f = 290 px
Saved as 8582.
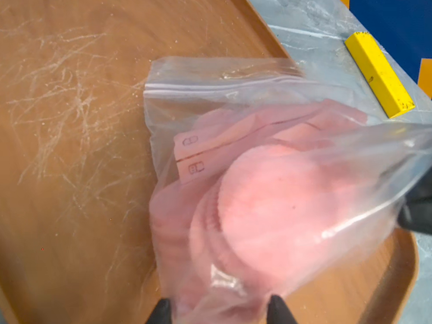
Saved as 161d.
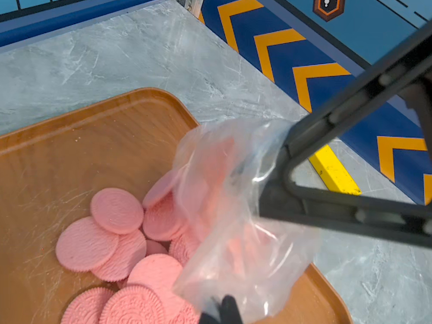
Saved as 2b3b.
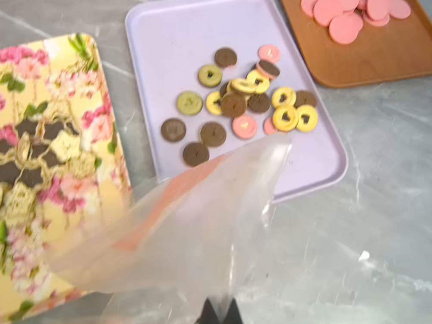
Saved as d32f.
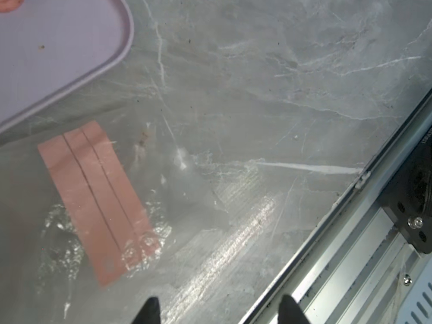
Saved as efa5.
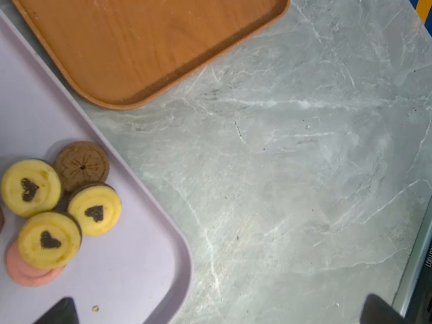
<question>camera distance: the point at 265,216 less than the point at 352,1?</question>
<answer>Yes.</answer>
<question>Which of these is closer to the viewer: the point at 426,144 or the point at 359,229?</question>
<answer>The point at 359,229.</answer>
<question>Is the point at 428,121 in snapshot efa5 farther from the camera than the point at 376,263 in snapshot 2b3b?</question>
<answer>Yes.</answer>
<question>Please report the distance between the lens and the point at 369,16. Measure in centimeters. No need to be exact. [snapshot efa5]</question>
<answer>34 centimetres.</answer>
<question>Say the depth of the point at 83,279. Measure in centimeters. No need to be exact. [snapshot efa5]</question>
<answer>18 centimetres.</answer>
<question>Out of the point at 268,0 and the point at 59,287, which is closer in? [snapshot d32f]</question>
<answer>The point at 59,287.</answer>
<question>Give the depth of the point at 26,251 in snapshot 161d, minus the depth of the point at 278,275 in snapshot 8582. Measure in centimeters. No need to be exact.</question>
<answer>12 centimetres.</answer>
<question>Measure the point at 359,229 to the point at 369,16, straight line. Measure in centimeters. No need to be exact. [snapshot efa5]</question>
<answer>24 centimetres.</answer>
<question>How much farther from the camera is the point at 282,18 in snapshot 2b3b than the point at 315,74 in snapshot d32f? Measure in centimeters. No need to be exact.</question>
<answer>17 centimetres.</answer>
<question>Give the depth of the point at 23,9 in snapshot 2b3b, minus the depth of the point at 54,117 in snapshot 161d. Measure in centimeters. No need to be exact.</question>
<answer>15 centimetres.</answer>
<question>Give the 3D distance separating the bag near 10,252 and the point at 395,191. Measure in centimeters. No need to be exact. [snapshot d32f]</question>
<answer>31 centimetres.</answer>
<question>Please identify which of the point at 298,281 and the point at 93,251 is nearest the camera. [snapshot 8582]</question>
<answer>The point at 298,281.</answer>
